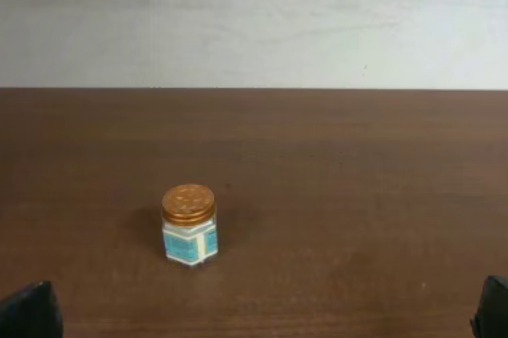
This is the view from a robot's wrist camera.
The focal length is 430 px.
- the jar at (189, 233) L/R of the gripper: left
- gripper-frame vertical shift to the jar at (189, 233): 12 centimeters down
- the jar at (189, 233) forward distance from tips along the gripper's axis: 18 centimeters
